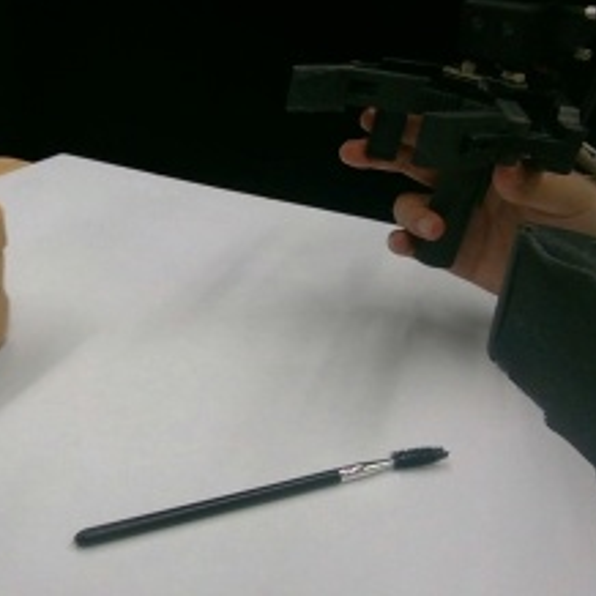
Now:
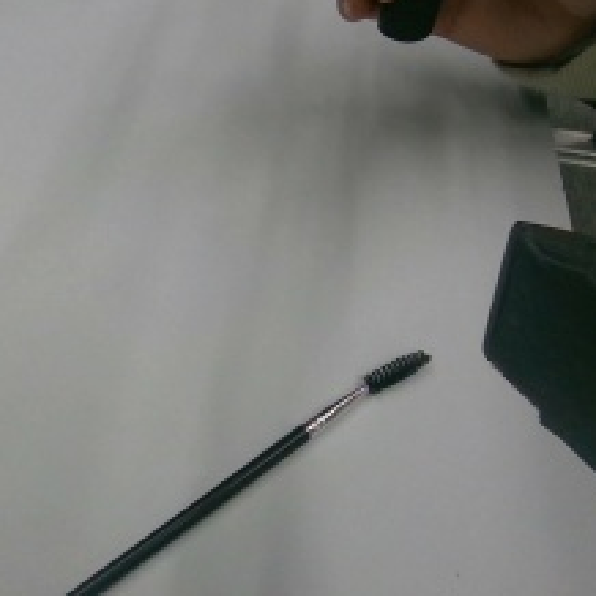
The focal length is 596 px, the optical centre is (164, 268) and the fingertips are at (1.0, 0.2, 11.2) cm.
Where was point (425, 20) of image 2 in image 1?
[450, 249]
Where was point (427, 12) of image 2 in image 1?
[451, 243]
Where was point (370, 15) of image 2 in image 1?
[409, 247]
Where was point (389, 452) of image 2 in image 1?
[407, 506]
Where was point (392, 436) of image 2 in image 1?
[411, 497]
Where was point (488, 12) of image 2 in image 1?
[497, 263]
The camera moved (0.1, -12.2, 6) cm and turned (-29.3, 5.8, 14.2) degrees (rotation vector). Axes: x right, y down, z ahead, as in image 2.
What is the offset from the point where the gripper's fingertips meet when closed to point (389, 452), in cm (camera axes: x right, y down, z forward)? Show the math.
In image 1: (407, 506)
Lens distortion: small
With the camera's turn undone = (407, 506) rotated by (29.3, -5.8, -14.2) degrees = (340, 135)
Disparity in y = 135 - 452 = -317 px
Pixels from centre = 135 - 268 = -133 px
Depth = (focal length × move down - pixels from centre × move ahead) / disparity = (596 × (-12.2) - (-133) × 6) / (-317) = (-7271.2 - (-798)) / (-317) = -6473.2 / (-317) = 20.4 cm
Right of the camera = (x - centre x) × depth / focal length = (389 - 164) × 20.4 / 596 = 7.7 cm
Down from the camera = (y - centre y) × depth / focal length = (452 - 268) × 20.4 / 596 = 6.3 cm
Offset = (right, down, depth) - fingertips = (7.7, 6.3, 20.4) - (1.0, 0.2, 11.2) = (6.7, 6.1, 9.2) cm
Between the fingers? no
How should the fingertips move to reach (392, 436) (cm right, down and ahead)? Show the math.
In image 1: (411, 497)
Lens distortion: small
With the camera's turn undone = (411, 497) rotated by (29.3, -5.8, -14.2) degrees = (344, 126)
Disparity in y = 126 - 436 = -310 px
Pixels from centre = 126 - 268 = -142 px
Depth = (focal length × move down - pixels from centre × move ahead) / disparity = (596 × (-12.2) - (-142) × 6) / (-310) = (-7271.2 - (-852)) / (-310) = -6419.2 / (-310) = 20.7 cm
Right of the camera = (x - centre x) × depth / focal length = (392 - 164) × 20.7 / 596 = 7.9 cm
Down from the camera = (y - centre y) × depth / focal length = (436 - 268) × 20.7 / 596 = 5.8 cm
Offset = (right, down, depth) - fingertips = (7.9, 5.8, 20.7) - (1.0, 0.2, 11.2) = (6.9, 5.6, 9.5) cm
Between the fingers? no
